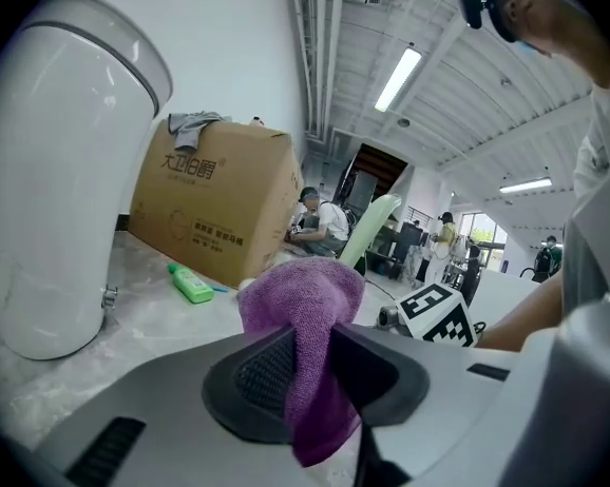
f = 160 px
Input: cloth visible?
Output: yes
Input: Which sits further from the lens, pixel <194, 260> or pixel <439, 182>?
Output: pixel <439, 182>
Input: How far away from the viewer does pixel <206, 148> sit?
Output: 55.7 cm
